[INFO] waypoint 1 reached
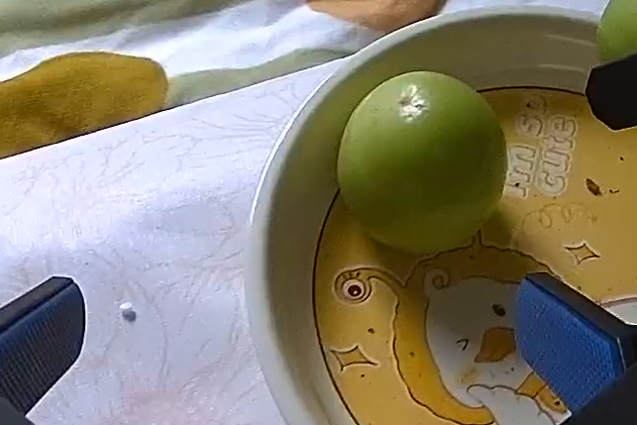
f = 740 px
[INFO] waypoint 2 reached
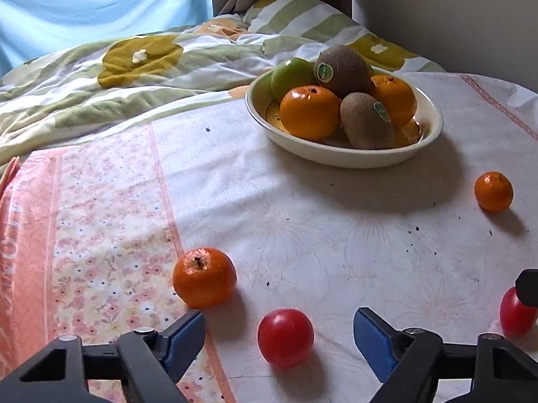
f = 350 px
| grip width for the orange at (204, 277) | 0.039 meters |
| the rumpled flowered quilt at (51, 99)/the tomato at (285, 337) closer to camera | the tomato |
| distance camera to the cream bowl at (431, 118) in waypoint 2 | 0.325 meters |
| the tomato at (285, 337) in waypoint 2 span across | 0.032 meters |
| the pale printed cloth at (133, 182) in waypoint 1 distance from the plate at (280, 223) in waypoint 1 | 0.074 meters |
